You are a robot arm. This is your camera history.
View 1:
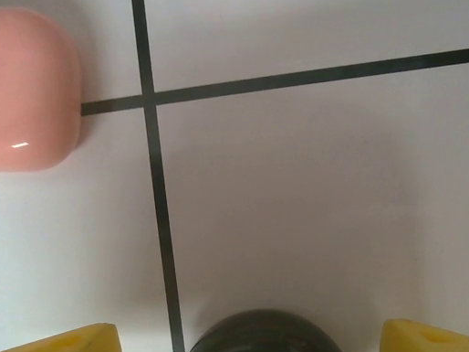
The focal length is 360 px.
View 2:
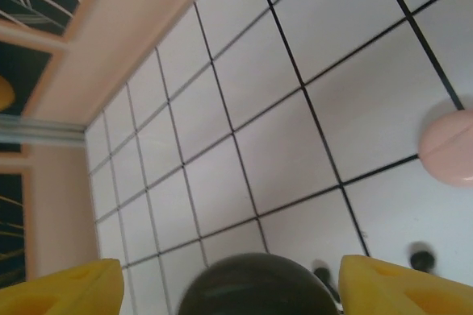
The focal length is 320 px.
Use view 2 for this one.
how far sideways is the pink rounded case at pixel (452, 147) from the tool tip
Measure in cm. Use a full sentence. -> The left/right gap between the gripper fingers and the pink rounded case at pixel (452, 147) measures 14.3 centimeters to the right.
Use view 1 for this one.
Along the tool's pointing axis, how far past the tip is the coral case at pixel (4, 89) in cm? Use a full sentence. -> The approach-axis offset between the TCP and the coral case at pixel (4, 89) is 2.9 centimeters.
